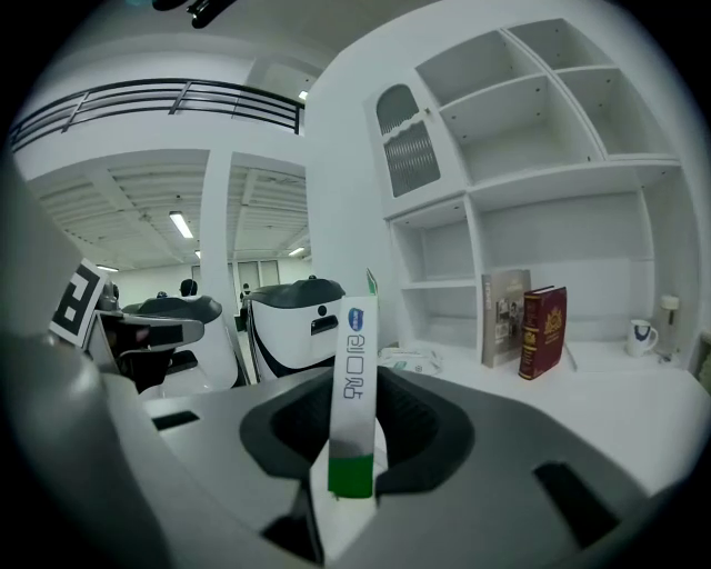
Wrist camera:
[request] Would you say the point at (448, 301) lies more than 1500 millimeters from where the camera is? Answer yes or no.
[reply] no
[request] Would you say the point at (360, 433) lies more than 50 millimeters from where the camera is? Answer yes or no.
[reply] yes
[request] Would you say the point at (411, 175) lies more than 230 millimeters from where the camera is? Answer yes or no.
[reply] yes
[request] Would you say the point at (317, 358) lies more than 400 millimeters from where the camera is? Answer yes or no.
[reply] yes
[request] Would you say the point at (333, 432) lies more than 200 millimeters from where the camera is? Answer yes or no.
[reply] no
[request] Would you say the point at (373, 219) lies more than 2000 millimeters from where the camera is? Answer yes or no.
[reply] no
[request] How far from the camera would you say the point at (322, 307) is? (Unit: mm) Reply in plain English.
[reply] 851 millimeters from the camera.
